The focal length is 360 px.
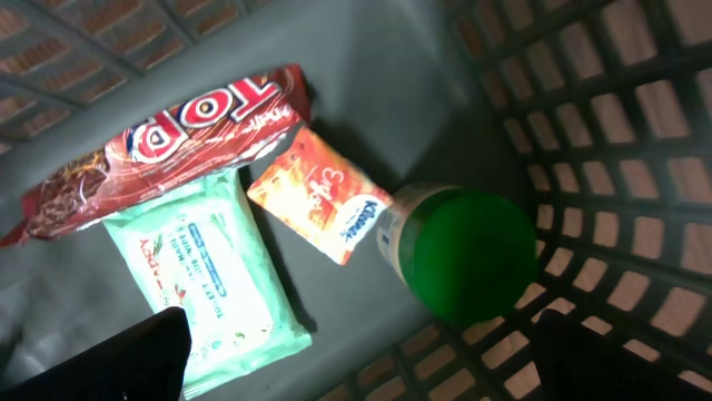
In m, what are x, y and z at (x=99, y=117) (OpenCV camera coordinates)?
(-0.154, -0.050, 0.213)

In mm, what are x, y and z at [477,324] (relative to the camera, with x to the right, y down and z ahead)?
(74, 77, 224)

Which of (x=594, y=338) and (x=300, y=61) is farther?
(x=300, y=61)

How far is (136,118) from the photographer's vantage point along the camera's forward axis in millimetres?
220

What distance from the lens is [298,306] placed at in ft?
0.81

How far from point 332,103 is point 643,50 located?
0.521 ft

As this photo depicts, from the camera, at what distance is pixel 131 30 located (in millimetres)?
167

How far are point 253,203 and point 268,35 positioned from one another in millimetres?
106

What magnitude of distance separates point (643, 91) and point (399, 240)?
12.4 centimetres

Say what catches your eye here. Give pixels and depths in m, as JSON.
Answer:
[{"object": "pale green wipes pack", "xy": [211, 277], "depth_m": 0.220}, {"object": "orange tissue pack", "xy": [317, 195], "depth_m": 0.214}, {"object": "green-lidded bottle", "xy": [467, 251], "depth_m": 0.173}, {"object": "red snack bag", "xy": [156, 145], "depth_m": 0.201}]

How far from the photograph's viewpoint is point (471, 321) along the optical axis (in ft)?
0.57

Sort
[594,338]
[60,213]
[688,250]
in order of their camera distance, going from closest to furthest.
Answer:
1. [594,338]
2. [688,250]
3. [60,213]

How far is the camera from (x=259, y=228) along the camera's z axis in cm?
23.9

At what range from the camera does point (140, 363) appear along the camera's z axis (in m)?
0.08

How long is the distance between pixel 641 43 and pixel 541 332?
0.402ft

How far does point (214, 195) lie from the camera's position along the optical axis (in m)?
0.22

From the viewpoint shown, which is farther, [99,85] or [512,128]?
[512,128]

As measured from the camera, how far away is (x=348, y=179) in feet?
0.71
